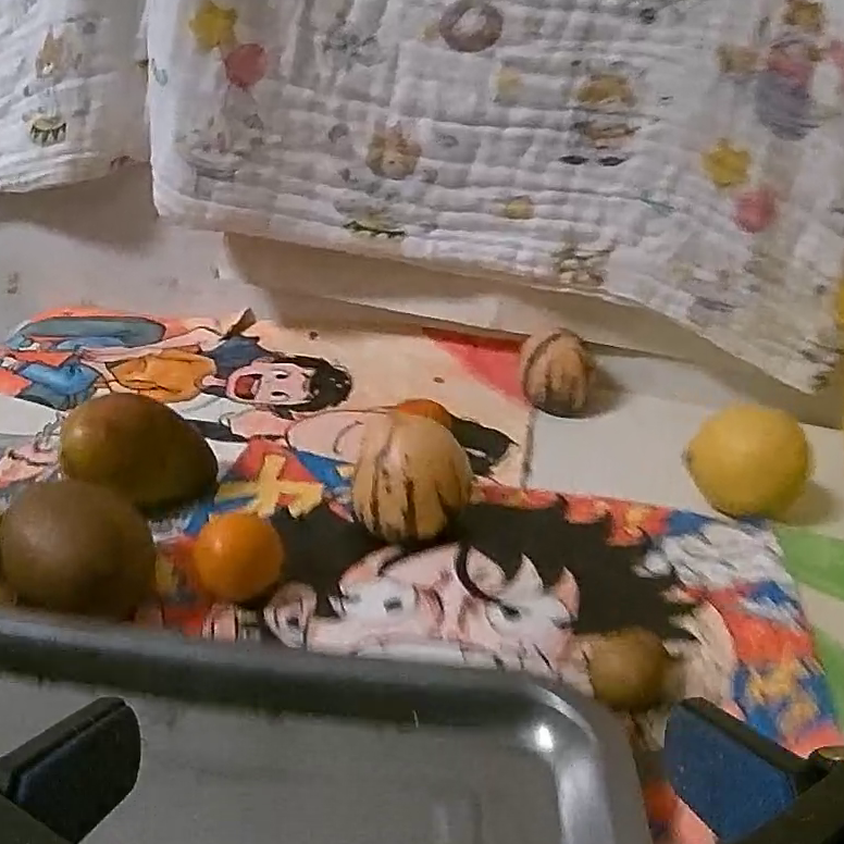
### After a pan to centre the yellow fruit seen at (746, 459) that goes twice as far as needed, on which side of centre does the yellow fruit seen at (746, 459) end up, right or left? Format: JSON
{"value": "left"}

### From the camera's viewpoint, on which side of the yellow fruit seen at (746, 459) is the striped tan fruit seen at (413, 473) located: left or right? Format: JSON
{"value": "left"}

